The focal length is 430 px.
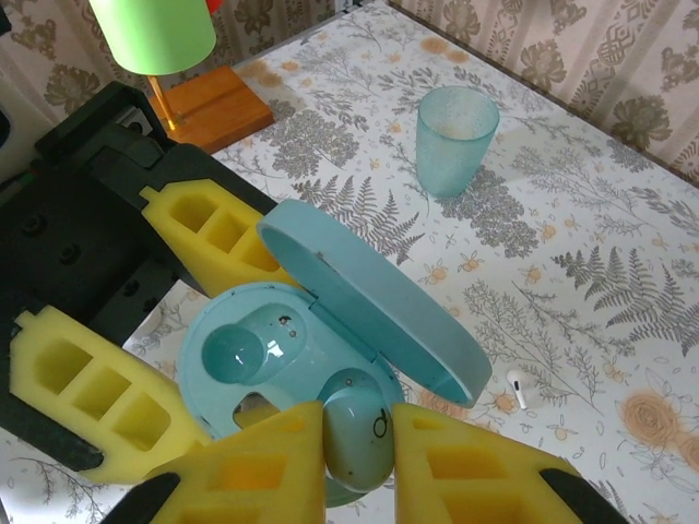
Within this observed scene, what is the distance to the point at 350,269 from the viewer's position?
0.245 feet

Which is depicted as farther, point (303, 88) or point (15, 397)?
point (303, 88)

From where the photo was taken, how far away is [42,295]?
12.4 cm

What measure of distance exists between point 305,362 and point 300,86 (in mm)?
544

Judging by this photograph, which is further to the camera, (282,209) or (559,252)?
(559,252)

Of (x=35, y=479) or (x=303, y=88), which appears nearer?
(x=35, y=479)

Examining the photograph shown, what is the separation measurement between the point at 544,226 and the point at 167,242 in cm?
42.0

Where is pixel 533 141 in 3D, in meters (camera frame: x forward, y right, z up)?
(0.519, 0.221, 0.147)

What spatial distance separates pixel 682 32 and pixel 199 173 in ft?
1.723

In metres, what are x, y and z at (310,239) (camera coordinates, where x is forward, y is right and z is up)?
(0.077, -0.008, 0.004)

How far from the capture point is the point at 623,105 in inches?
19.97

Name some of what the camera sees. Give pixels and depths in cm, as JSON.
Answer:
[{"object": "light blue earbud", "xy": [363, 428], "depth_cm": 8.5}, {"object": "tiny white earbud", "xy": [518, 388], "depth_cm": 35.5}]

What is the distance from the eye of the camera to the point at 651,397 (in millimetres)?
361

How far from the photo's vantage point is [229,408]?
97 millimetres

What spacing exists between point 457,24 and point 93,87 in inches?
20.42

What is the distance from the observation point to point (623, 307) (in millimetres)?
405

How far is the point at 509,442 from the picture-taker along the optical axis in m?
0.071

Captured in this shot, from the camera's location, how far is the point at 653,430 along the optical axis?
0.348 m
